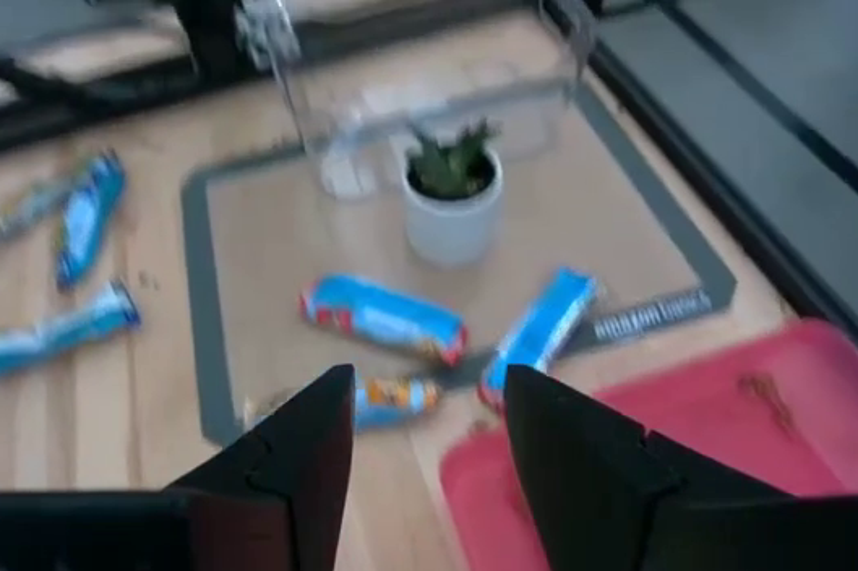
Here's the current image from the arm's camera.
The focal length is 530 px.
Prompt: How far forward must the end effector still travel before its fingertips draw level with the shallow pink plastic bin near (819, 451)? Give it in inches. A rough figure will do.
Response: Something like 7 in.

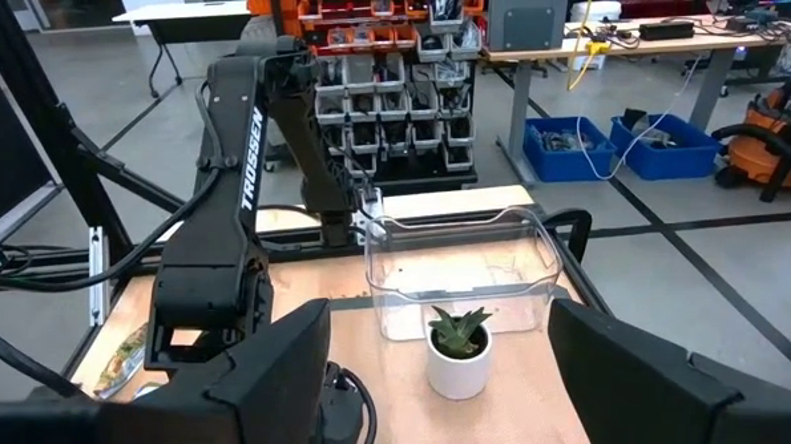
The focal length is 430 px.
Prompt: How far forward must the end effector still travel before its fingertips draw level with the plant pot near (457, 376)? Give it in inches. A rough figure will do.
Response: Something like 12 in.

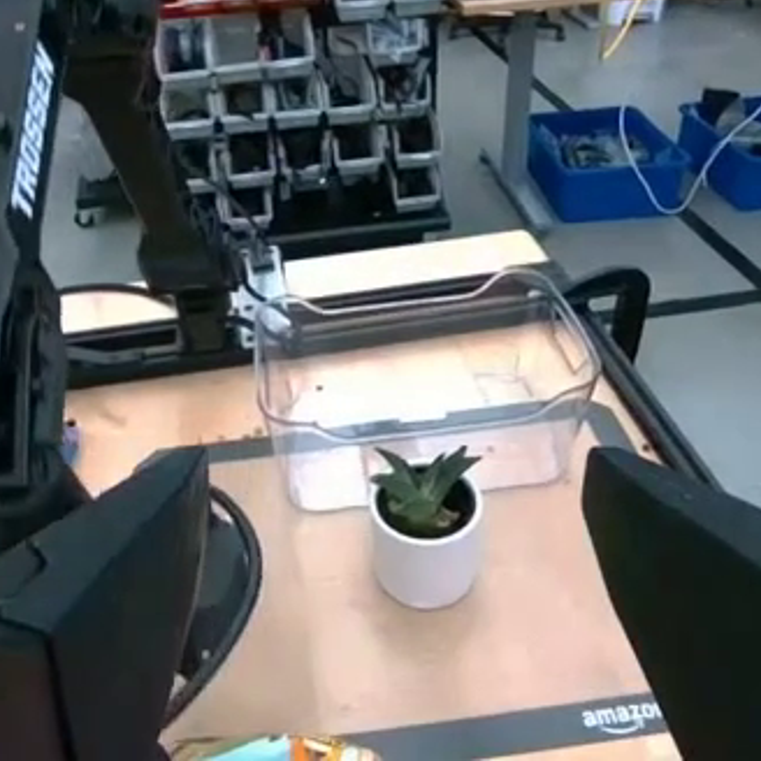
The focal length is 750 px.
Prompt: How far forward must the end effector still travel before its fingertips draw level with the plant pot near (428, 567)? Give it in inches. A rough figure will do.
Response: Something like 12 in.

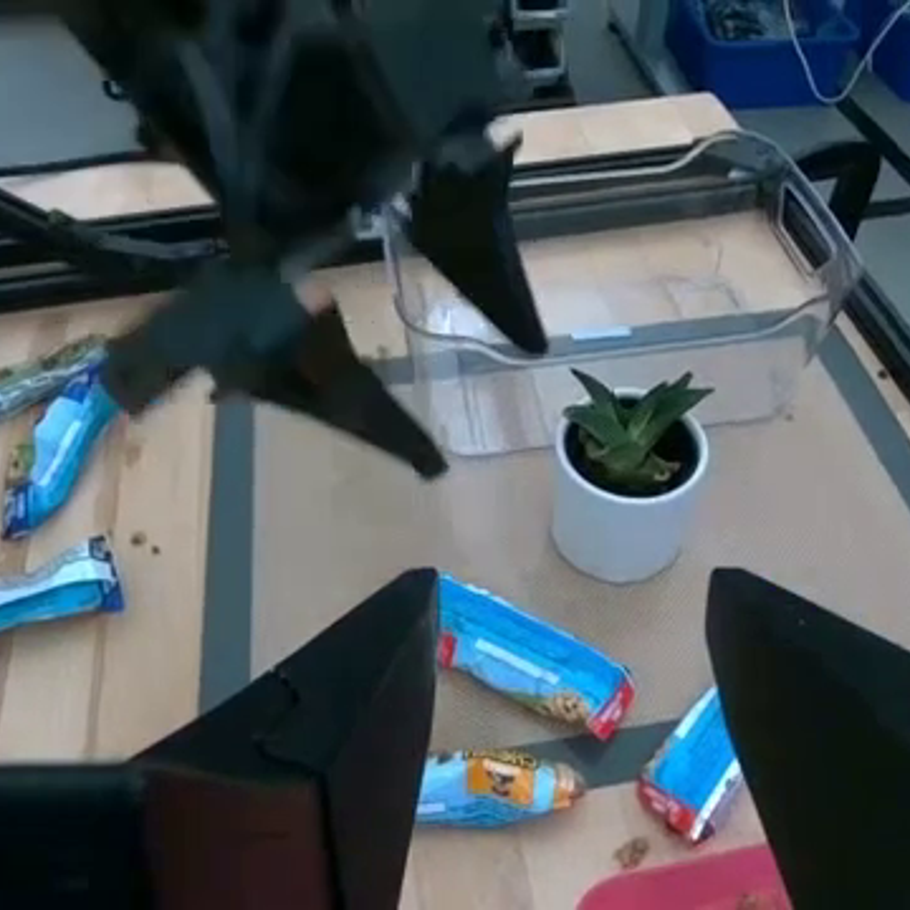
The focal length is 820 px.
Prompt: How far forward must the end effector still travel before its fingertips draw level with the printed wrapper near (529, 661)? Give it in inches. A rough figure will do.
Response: Something like 9 in.

